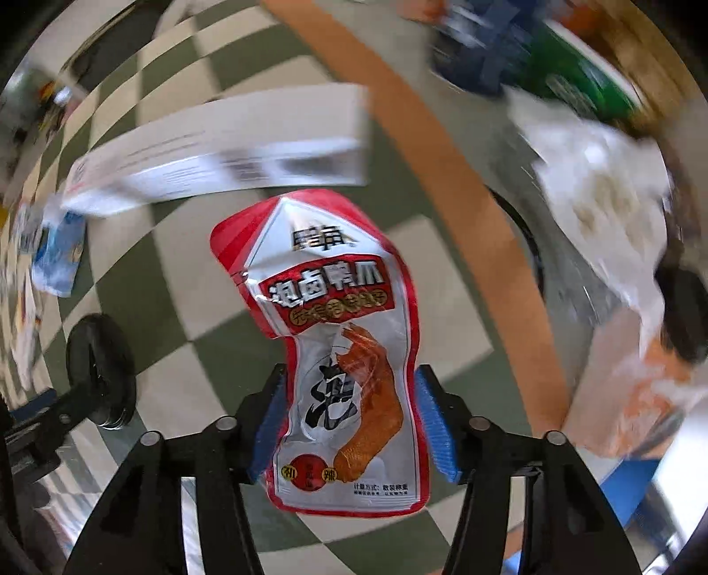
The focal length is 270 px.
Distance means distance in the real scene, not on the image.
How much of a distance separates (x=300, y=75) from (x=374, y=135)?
76mm

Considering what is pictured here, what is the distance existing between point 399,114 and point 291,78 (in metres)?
0.080

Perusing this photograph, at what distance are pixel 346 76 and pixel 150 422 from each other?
0.869 feet

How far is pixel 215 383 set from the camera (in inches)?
5.32

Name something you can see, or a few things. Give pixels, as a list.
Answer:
- red snack pouch (336, 354)
- checkered table (207, 283)

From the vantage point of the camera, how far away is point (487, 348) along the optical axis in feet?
0.437

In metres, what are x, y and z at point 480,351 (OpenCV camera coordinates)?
(0.069, 0.025, 0.133)

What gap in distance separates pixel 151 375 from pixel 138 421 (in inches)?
1.64

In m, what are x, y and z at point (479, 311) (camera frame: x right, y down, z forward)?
(0.067, 0.004, 0.133)

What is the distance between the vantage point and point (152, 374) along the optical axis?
134 millimetres

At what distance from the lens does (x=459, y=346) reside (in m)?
0.133

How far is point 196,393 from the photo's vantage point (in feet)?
0.440

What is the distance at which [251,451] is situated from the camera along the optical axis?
0.062 meters

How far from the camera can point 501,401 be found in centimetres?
13.3

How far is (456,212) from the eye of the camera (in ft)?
0.438
